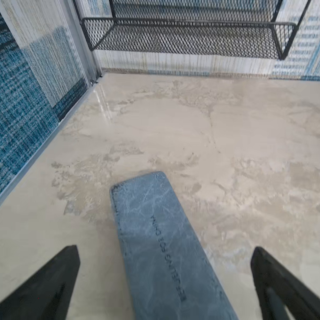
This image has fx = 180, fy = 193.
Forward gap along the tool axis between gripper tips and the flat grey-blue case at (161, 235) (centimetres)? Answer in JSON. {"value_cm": 5.1}
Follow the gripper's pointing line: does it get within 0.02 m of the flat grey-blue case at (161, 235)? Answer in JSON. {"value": false}
